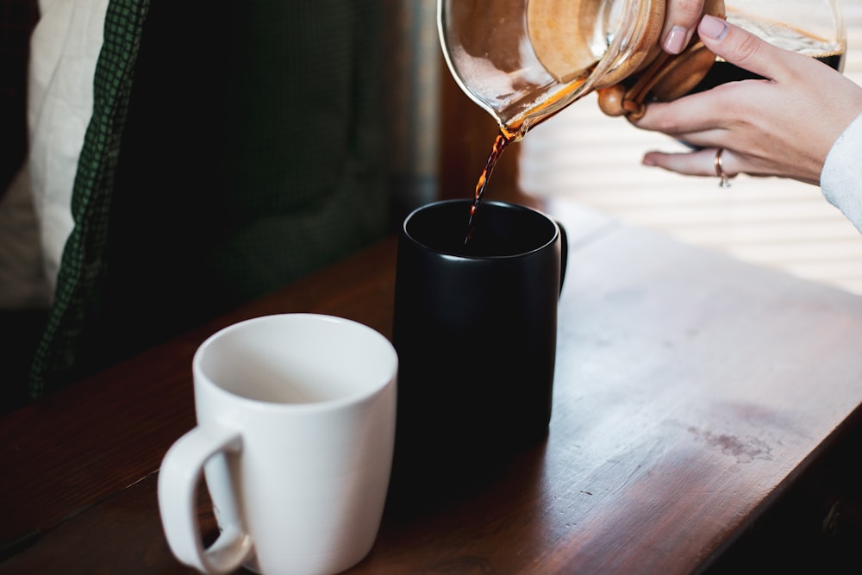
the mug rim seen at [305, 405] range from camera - 54 centimeters
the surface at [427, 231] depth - 68 centimeters
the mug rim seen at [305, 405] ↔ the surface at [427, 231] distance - 16 centimeters
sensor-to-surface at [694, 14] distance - 68 centimeters
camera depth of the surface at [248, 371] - 61 centimeters
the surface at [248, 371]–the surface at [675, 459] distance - 23 centimeters
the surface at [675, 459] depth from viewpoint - 68 centimeters
